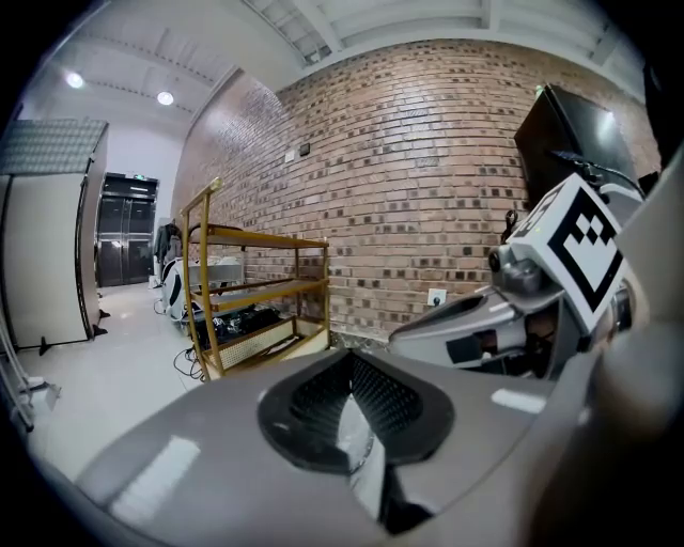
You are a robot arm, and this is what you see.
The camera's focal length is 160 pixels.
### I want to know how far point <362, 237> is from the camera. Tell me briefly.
Somewhere near 2.9 feet.

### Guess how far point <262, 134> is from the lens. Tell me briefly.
Roughly 4.0 feet.

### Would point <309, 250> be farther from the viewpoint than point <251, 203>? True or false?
false

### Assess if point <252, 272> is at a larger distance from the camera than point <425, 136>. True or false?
true

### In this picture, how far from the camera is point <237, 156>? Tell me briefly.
4.6 feet from the camera.

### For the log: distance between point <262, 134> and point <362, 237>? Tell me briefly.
Best guess: 5.1 feet.

